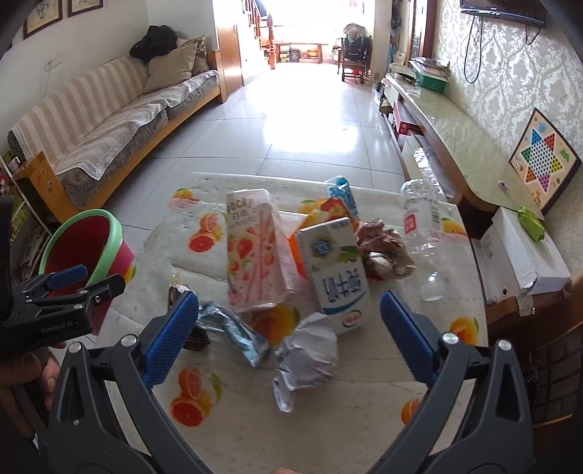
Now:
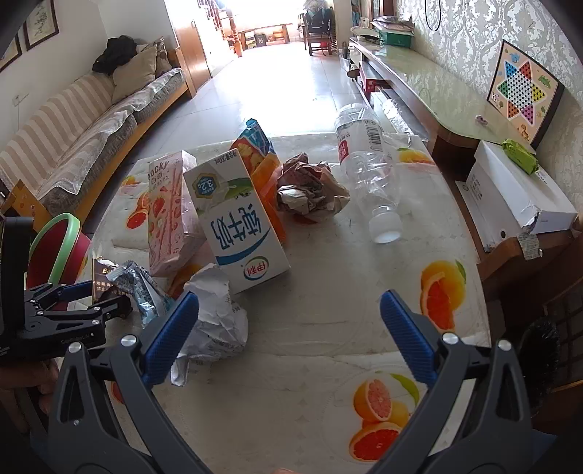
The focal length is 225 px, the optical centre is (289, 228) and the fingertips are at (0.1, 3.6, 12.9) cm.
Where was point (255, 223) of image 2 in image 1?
[357, 284]
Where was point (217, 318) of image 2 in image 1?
[328, 358]
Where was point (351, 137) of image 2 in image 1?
[419, 213]
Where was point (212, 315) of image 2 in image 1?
[323, 356]
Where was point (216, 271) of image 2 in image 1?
[325, 320]
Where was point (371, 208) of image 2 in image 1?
[422, 272]
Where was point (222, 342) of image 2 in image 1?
[328, 376]
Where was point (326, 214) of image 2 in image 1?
[394, 276]
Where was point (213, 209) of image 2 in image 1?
[326, 268]
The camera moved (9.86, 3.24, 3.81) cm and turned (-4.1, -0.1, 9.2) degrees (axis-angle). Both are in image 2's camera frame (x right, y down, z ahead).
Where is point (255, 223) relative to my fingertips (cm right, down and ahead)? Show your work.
Same point in image 1: (357, 284)
Lens distortion: small
Corrected for the turn = (357, 284) rotated by (4.1, 0.1, -9.2) degrees = (363, 256)
Parallax in x = 363 - 255 = 108 px
Pixels from centre = 363 - 289 = 74 px
Depth = (focal length · move right - pixels from centre · move ahead) / parallax = (225 · 9.86 - 74 · 3.81) / 108 = (2218.5 - 281.94) / 108 = 1936.56 / 108 = 17.9 cm
Right of the camera = (x - centre x) · depth / focal length = (255 - 289) · 17.9 / 225 = -2.7 cm
Down from the camera = (y - centre y) · depth / focal length = (223 - 228) · 17.9 / 225 = -0.4 cm
Offset = (right, down, depth) - fingertips = (-2.7, -0.4, 17.9) - (0.1, 3.6, 12.9) = (-2.8, -4.0, 5.0) cm
Between the fingers? no
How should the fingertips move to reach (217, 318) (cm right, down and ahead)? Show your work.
Same point in image 1: (328, 358)
Lens distortion: too large to triangulate
Depth ≈ 13.5 cm
Right of the camera ≈ -4.8 cm
Down from the camera ≈ 6.0 cm
Offset = (right, down, depth) - fingertips = (-4.8, 6.0, 13.5) - (0.1, 3.6, 12.9) = (-4.9, 2.4, 0.6) cm
Between the fingers? no
